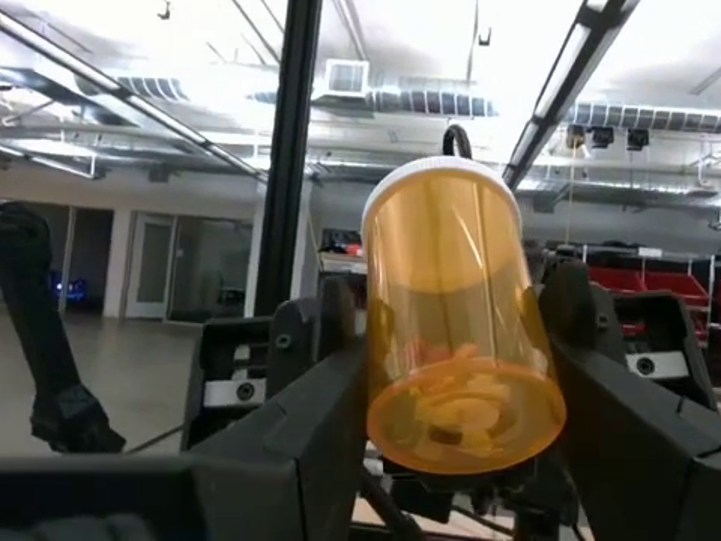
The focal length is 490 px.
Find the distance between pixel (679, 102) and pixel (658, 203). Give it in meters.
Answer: I'd say 1.208 meters.
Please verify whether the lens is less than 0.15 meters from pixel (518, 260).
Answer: Yes.
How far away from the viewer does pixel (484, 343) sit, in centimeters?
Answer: Somewhere near 8.9 centimeters.
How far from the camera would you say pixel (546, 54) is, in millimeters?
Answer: Its depth is about 3383 millimeters.
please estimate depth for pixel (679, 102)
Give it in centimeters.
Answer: 352.4 centimeters or so.
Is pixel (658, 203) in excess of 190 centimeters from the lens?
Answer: Yes.
